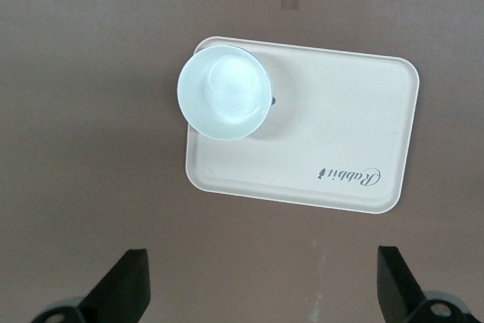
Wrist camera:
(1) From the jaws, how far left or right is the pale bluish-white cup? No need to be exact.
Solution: 8cm to the left, approximately.
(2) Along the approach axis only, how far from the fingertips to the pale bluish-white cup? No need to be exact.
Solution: Roughly 37cm ahead of the tips.
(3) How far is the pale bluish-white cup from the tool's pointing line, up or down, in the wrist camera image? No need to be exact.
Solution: That's 5cm up, gripper frame.
